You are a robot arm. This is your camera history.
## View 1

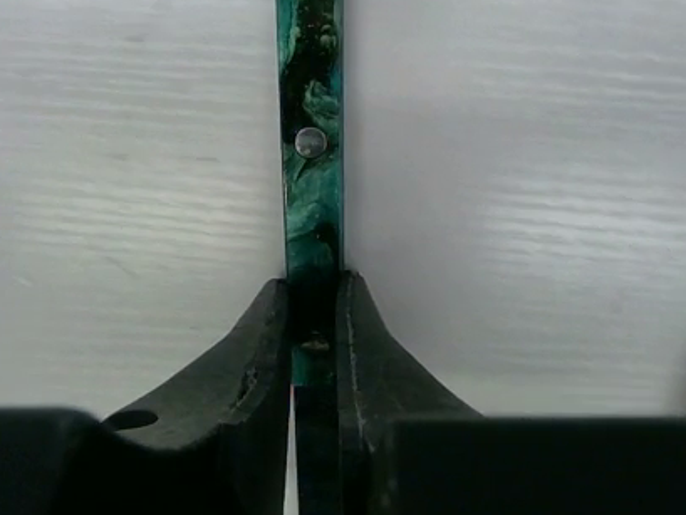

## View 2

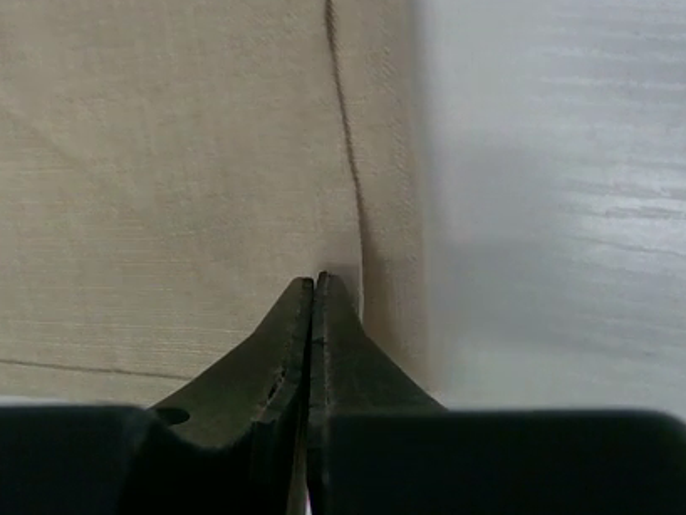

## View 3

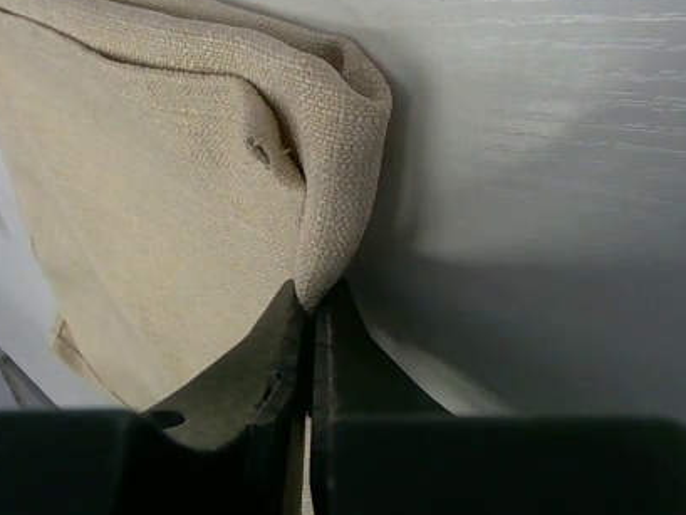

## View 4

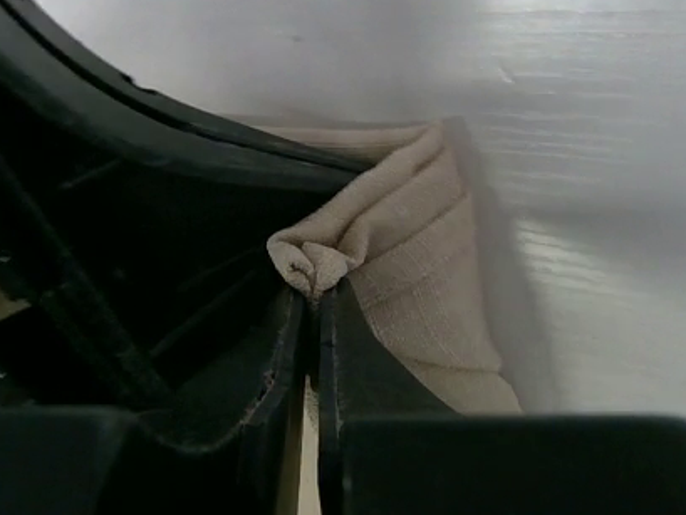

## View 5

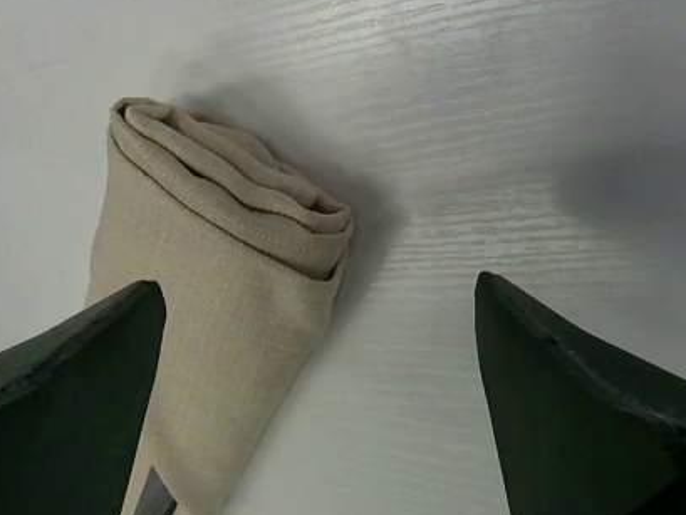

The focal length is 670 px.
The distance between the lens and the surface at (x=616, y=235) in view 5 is 16.5cm.
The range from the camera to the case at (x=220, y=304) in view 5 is 20.5cm.
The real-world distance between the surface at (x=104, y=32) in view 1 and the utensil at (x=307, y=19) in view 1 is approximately 4.4cm.
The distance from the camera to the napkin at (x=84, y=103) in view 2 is 16.1cm.
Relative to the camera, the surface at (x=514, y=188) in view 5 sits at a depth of 17.4cm.
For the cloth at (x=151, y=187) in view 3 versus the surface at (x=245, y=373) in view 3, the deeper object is the cloth at (x=151, y=187) in view 3.
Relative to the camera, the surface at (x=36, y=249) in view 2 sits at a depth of 18.2cm.
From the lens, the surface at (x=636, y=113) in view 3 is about 8.3cm away.
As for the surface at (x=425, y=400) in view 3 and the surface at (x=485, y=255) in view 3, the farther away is the surface at (x=485, y=255) in view 3.
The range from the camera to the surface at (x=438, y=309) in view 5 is 20.1cm.
